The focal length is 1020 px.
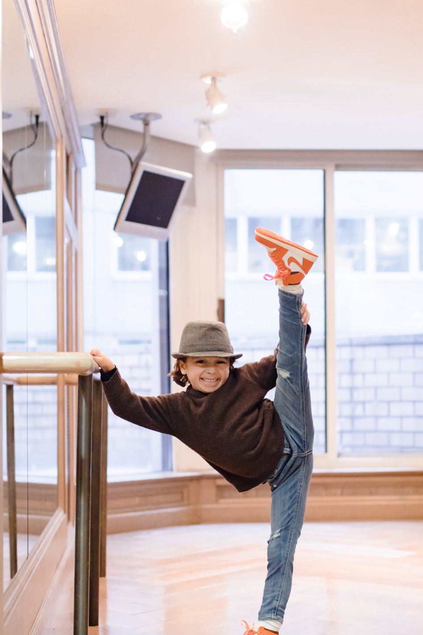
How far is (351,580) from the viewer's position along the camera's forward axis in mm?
4327

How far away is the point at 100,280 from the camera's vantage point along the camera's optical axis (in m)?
6.43

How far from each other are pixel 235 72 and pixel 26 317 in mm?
2459

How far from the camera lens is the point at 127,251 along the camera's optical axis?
654 centimetres

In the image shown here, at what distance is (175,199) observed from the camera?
6.28 meters

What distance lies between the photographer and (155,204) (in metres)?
6.19

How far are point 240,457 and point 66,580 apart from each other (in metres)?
1.80

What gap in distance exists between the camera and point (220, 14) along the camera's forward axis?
14.5ft

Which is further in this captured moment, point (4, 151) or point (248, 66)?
point (248, 66)

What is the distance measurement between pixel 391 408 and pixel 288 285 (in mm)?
4418

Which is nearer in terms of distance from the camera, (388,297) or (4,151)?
(4,151)

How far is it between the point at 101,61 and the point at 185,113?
1.05 metres

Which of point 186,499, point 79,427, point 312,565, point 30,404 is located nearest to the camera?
point 79,427

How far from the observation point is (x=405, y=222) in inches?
277

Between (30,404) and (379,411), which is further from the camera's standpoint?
(379,411)

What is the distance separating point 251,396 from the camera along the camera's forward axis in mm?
2893

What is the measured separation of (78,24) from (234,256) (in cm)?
263

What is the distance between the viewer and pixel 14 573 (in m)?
2.74

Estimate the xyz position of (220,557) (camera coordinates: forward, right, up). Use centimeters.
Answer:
(501, 4, -119)

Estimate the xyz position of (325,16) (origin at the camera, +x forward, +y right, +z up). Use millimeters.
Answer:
(4419, 488, 1282)

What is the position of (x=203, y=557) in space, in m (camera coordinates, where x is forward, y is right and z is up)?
(5.02, -0.04, -1.20)

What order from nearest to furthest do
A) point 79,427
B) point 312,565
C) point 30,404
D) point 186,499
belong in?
point 79,427, point 30,404, point 312,565, point 186,499

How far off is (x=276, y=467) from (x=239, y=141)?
4.03 m
